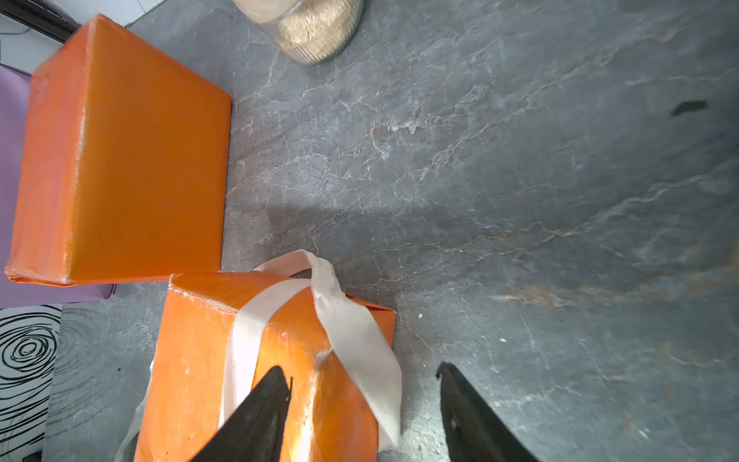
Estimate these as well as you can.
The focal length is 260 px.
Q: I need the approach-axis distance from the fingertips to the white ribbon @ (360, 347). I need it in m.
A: 0.020 m
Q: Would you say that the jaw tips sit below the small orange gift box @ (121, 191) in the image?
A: yes
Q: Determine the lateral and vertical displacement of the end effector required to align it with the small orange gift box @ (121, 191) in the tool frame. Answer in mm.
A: 179 mm to the left, 27 mm up
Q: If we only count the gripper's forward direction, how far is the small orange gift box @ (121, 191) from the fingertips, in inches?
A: 4.6 in
